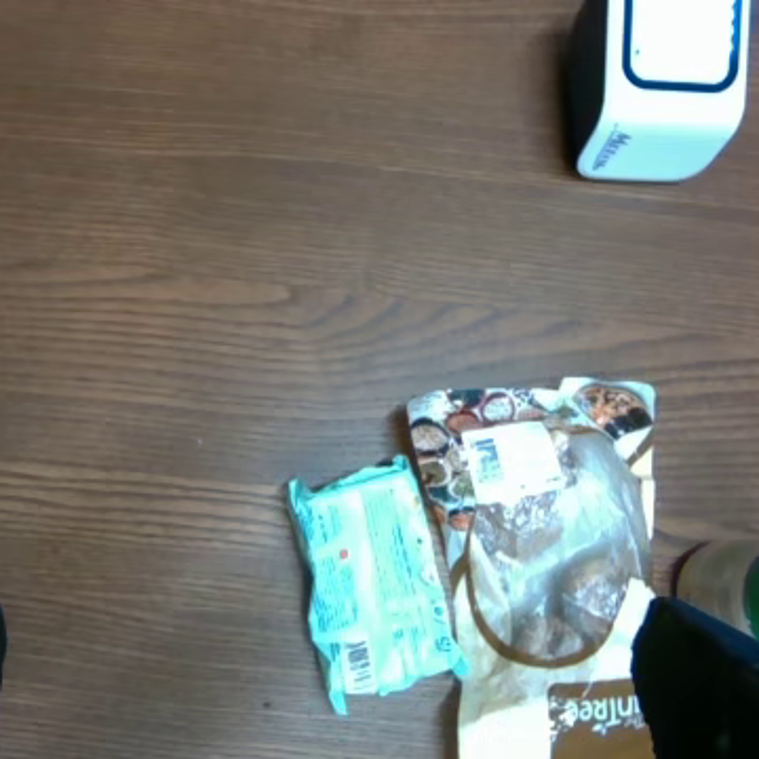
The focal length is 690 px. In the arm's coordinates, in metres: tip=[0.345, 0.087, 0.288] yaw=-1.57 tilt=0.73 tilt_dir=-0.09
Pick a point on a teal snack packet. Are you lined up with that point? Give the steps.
Teal snack packet: pixel (380, 629)
Going straight down, the gripper lands at: (262, 584)
Gap right in the image ≈ 0.062 m
Gap up in the image ≈ -0.022 m
Image right, in the arm's axes = (cos(yaw), sin(yaw)) = (cos(-1.57), sin(-1.57)) = (0.001, -1.000)
Image up, in the arm's axes = (-sin(yaw), cos(yaw)) = (1.000, 0.001)
Move = gap right × image right + gap up × image up = 0.062 × (0.001, -1.000) + (-0.022) × (1.000, 0.001) = (-0.022, -0.062) m
New position = tip + move = (0.345, 0.087) + (-0.022, -0.062) = (0.323, 0.025) m
Length of the move = √((-0.022)² + (-0.062)²) = 0.066 m
Lined up (within 0.02 m)? 0.066 ≥ 0.02, so no
